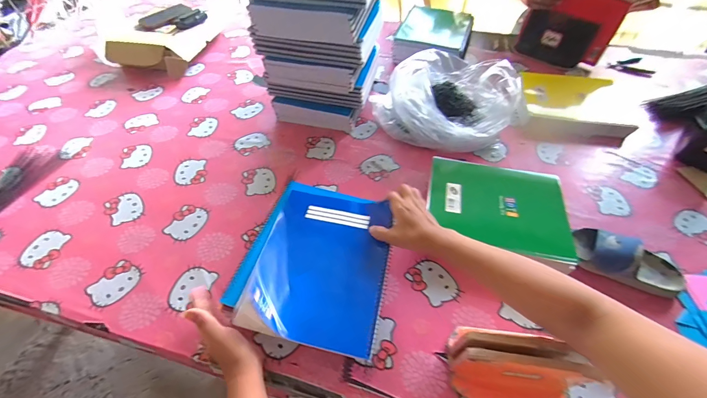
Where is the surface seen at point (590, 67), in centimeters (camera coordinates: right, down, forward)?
(76.3, -42.3, 98.2)

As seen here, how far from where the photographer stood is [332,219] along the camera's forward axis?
1.777 ft

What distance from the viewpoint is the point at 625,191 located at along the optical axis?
26.04 inches

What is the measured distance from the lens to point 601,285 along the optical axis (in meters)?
0.524

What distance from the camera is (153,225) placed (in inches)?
24.26

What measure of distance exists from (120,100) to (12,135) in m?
0.257

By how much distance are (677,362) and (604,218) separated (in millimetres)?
431

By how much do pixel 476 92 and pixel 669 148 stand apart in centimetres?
48.1

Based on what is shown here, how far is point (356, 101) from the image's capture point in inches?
29.23

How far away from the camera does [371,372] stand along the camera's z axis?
45.1 cm

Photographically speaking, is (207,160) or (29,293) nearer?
(29,293)

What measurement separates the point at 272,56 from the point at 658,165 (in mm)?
916

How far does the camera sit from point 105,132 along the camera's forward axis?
79.0cm

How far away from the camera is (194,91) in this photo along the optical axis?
909mm

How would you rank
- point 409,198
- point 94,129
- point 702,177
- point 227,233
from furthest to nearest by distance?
point 94,129, point 702,177, point 227,233, point 409,198

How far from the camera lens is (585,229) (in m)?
0.578

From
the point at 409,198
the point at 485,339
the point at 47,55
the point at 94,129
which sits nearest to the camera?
the point at 485,339

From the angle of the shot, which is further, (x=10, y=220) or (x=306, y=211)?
(x=10, y=220)

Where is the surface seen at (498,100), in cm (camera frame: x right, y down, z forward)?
(33.2, -22.6, 69.9)

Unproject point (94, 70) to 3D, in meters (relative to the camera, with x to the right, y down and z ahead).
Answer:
(-0.831, -0.412, 0.980)

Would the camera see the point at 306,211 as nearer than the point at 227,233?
Yes

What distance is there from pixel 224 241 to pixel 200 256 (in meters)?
0.049

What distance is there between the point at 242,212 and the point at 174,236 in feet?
0.437
